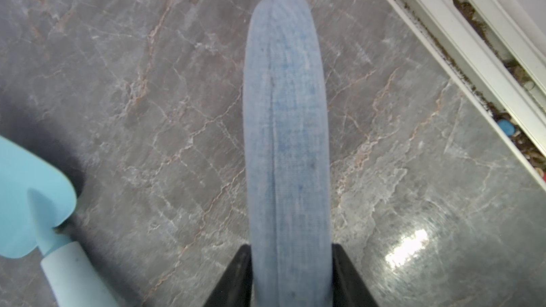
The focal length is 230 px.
the pale blue trowel at (x=18, y=192) from gripper fingertips: 0.162 meters.
